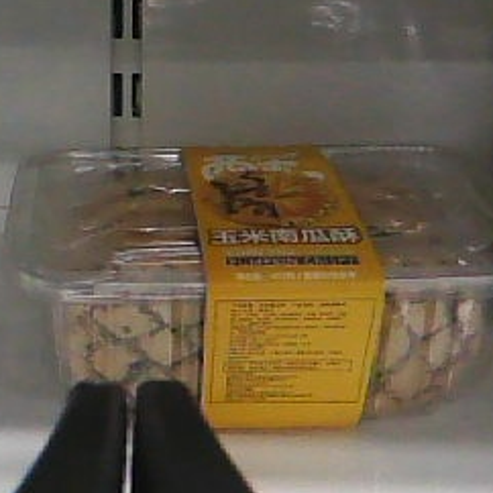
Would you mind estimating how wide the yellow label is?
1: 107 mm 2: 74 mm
2
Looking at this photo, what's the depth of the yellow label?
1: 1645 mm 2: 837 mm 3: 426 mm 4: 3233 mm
3
